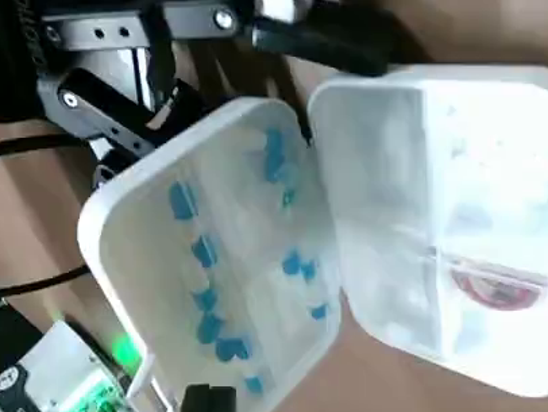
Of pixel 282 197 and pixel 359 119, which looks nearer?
pixel 359 119

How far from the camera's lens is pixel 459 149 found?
0.14 m

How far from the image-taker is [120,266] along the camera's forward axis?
0.484ft

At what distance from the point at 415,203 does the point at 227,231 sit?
0.06 m

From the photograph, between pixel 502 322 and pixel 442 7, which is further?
pixel 502 322

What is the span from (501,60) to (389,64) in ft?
0.09

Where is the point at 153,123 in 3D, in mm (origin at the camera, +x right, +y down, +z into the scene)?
(-43, -29, 186)

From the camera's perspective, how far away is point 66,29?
15.7 cm

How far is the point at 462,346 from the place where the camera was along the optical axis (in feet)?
0.59

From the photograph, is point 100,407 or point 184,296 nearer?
point 184,296

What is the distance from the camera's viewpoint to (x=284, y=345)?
0.638 ft

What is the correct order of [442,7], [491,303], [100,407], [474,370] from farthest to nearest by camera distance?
[100,407], [474,370], [491,303], [442,7]

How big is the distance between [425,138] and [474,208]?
0.02 meters

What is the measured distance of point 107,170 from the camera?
20.8 cm

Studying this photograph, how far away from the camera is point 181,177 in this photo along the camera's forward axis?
155 mm

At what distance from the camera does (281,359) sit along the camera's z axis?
19.5 centimetres

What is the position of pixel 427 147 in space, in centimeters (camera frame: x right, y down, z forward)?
(4.1, -1.6, 14.4)

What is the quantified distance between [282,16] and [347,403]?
0.23 metres

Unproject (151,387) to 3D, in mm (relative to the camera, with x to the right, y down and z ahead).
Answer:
(-40, 60, 168)

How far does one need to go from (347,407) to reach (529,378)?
15.4 cm

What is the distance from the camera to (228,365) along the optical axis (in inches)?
7.05

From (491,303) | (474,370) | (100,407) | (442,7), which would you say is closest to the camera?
(442,7)

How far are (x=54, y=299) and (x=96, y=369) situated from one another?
12.5cm
